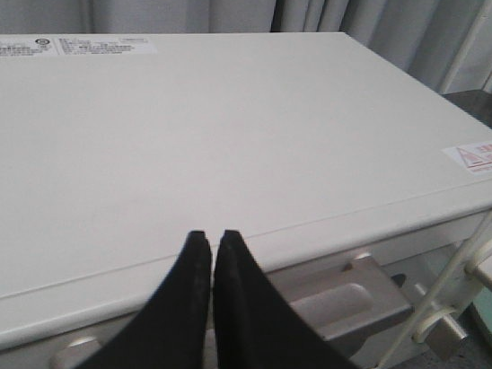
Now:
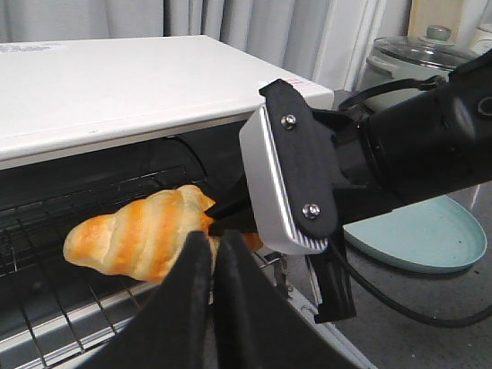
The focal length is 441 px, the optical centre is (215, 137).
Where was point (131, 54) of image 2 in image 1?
[240, 67]
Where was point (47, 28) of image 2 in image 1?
out of view
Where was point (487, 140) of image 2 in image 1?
moved
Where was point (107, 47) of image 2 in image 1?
[207, 50]
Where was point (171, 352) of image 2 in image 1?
on the gripper
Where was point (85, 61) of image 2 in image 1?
[176, 79]
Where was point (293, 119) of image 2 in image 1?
moved
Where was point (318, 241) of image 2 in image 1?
moved
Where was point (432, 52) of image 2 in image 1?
out of view
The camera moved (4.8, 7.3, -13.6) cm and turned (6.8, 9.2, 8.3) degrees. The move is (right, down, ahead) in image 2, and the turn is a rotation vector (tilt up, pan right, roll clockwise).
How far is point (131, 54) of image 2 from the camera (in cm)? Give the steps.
Match in image 1: (240, 67)
Lens distortion: small
Without the rotation = (240, 67) rotated by (-6.8, -9.2, -8.3) degrees = (163, 122)
Shift in y = 122 - 54 = 68 px
Pixels from centre = 122 - 137 = -15 px
Depth = (focal length × move down - pixels from centre × move ahead) / shift = (441 × 7.3 - (-15) × (-13.6)) / 68 = (3219.3 - 204) / 68 = 3015.3 / 68 = 44.3 cm
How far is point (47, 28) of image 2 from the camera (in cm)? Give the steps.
Match in image 1: out of view, so can't triangulate
Estimated depth ≈ 57.4 cm
